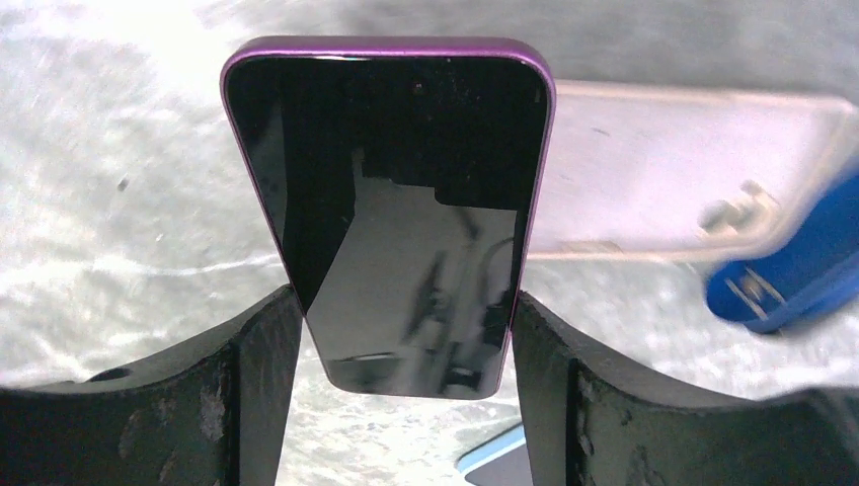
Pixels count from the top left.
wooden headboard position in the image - Not in view.
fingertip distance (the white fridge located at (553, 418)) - Not in view.
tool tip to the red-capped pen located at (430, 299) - Can't see any red-capped pen.
